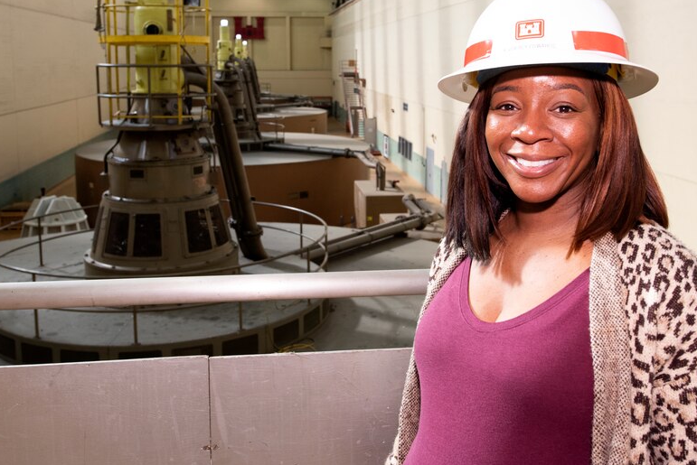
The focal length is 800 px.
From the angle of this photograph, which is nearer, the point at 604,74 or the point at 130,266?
the point at 604,74

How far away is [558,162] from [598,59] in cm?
21

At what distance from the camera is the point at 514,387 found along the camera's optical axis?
58.2 inches

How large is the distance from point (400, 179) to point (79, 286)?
79.6ft

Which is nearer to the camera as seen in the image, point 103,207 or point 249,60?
point 103,207

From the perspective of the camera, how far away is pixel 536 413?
1.50 metres

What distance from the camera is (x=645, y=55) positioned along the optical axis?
917 centimetres

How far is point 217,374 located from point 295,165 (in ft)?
60.1

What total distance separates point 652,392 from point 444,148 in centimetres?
2014

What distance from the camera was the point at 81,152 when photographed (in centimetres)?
2164

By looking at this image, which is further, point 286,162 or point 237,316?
point 286,162

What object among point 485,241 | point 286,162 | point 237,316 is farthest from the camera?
point 286,162

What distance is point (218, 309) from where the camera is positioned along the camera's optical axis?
335 inches

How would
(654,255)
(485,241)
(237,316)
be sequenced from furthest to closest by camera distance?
(237,316) > (485,241) > (654,255)

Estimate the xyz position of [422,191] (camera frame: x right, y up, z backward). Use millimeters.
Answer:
(2250, 1241, -24384)

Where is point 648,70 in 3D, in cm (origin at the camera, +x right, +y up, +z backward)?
(60, 32, -161)

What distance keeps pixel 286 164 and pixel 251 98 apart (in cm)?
526

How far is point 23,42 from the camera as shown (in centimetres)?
2052

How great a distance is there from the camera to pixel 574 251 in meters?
1.59

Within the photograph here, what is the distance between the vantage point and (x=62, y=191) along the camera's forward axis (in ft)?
76.1

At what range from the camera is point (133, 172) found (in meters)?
8.81

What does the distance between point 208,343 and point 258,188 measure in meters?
12.2

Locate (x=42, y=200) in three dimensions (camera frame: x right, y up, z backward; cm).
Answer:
(-577, 60, -1486)
